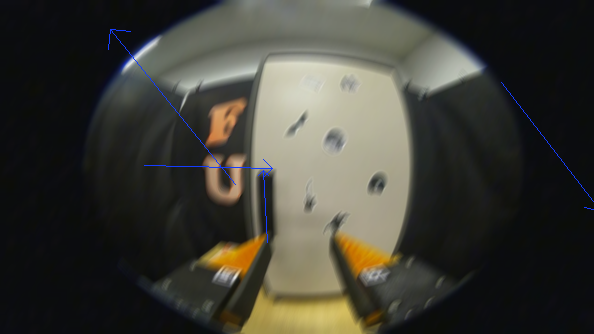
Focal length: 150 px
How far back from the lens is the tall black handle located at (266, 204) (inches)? 11.0
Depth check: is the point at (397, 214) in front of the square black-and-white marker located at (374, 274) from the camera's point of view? no
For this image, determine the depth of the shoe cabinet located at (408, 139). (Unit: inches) 11.7
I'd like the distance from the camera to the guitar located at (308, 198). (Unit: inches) 11.5
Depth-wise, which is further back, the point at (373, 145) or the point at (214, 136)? point at (214, 136)
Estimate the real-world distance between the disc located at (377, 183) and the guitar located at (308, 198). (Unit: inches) 6.0
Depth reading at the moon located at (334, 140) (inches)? 11.5
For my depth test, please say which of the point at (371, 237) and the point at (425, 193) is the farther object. point at (425, 193)
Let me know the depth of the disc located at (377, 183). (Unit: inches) 11.7
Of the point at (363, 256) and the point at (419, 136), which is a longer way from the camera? point at (419, 136)
